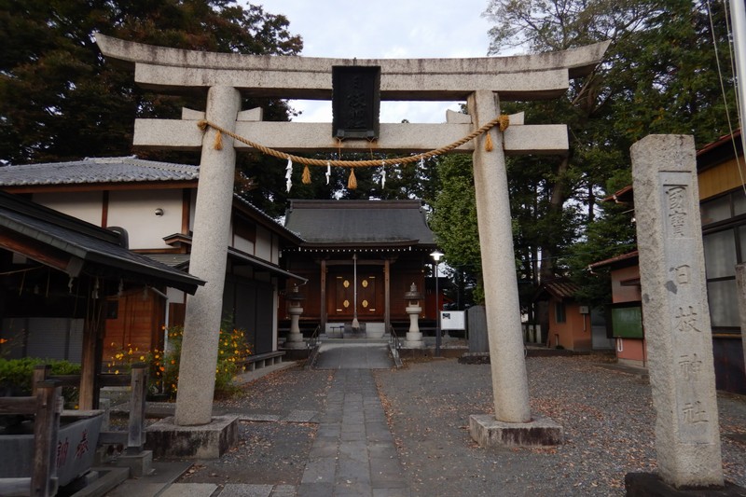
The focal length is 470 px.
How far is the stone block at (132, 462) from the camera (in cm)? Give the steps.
Opposite edges: (115, 462), (152, 462)
Real size ≈ 38.1 cm
Apparent size = 152 - 115 = 37 px
Depth = focal length × real size / apparent size = 470 × 38.1 / 37 = 484.0 cm
